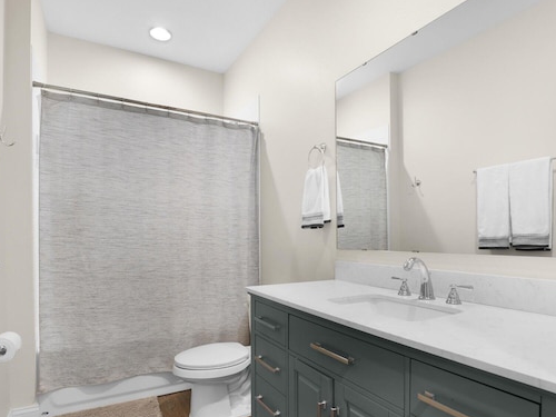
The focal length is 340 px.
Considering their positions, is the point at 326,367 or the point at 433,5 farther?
the point at 433,5

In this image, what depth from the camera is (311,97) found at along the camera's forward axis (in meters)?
2.18

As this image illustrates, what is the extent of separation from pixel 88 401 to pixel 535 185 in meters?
2.65

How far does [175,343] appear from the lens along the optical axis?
7.70 ft

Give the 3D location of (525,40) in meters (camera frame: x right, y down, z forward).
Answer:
(0.82, -0.55, 1.18)

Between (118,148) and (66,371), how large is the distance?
56.7 inches

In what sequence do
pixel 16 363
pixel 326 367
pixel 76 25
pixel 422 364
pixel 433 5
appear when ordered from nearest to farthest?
pixel 422 364 → pixel 326 367 → pixel 433 5 → pixel 16 363 → pixel 76 25

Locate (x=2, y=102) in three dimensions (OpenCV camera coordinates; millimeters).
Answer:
(-1489, -568, 1857)

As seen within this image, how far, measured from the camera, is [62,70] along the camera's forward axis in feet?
9.19

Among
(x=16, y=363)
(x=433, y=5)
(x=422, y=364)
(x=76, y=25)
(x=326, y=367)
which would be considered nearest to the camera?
(x=422, y=364)

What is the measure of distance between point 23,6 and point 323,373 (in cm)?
250

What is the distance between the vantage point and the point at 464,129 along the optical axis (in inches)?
53.3

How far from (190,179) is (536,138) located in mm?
1980

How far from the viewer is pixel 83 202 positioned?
83.1 inches

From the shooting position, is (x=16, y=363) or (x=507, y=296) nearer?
(x=507, y=296)

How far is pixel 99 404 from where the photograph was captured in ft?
7.11

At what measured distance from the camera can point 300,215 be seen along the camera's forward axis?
2.27 meters

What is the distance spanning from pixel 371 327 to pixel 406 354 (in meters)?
0.11

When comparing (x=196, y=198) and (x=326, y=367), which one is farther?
(x=196, y=198)

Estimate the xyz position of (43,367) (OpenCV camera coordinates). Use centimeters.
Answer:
(-141, 96, 199)

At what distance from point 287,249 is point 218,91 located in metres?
1.95

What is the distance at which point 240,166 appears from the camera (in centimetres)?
267

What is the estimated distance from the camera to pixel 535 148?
1141mm
